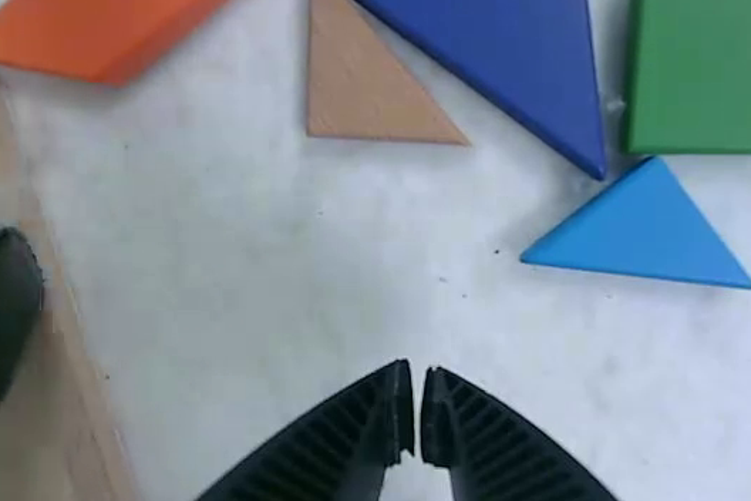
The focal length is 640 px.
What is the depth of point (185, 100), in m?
0.140
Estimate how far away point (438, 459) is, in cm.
11.5
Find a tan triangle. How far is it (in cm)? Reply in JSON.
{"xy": [357, 88], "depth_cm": 13.1}
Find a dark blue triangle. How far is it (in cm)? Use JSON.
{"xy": [498, 33], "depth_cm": 12.6}
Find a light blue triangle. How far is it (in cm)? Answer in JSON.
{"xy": [643, 229], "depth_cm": 13.1}
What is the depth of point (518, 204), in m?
0.139
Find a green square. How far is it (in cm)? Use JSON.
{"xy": [728, 53], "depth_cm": 12.2}
